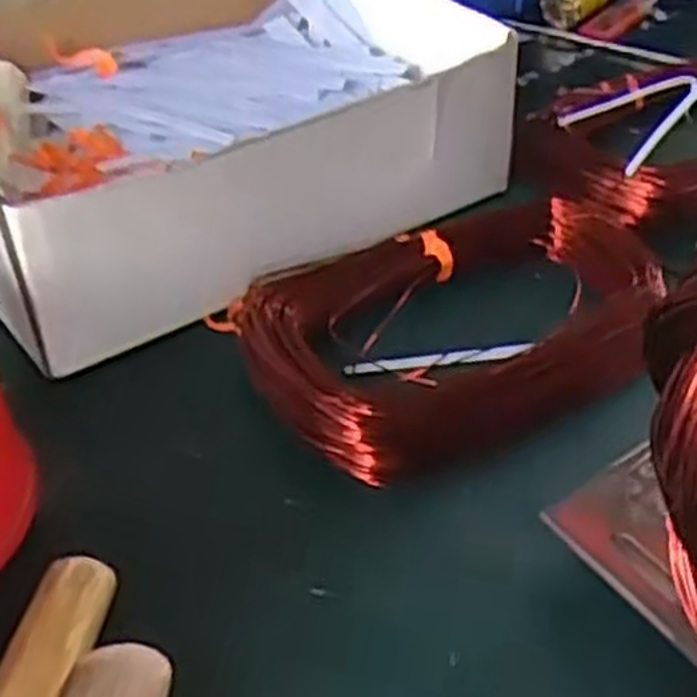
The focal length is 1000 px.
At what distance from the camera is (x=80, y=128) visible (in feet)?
1.509

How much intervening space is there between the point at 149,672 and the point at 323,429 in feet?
0.334

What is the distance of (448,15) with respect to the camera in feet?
1.572

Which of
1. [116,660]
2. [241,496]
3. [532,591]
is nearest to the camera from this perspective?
[116,660]

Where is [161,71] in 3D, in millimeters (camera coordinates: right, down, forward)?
(-91, -137, 501)

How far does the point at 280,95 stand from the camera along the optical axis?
0.487m

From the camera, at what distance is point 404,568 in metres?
0.333

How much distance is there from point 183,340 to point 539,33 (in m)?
0.368

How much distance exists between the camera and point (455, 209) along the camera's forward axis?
0.479 meters

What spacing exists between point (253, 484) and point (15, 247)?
116 millimetres

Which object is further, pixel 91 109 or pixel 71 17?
pixel 71 17

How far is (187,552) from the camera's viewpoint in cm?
34.5

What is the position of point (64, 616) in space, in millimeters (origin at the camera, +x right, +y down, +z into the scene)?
(-81, 77, 298)

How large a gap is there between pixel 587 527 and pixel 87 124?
0.295 metres

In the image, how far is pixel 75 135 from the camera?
460 millimetres

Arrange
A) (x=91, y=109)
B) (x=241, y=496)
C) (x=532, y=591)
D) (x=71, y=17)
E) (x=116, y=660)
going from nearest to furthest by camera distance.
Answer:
(x=116, y=660) < (x=532, y=591) < (x=241, y=496) < (x=91, y=109) < (x=71, y=17)

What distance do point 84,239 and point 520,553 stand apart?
188 millimetres

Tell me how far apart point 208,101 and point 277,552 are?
23.5 cm

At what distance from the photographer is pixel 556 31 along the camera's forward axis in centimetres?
65.9

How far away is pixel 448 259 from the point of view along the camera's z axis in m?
0.433

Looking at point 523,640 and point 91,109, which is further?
point 91,109

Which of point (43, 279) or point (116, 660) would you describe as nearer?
point (116, 660)

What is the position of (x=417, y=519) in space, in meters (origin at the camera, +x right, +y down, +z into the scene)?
(0.024, 0.059, 0.343)
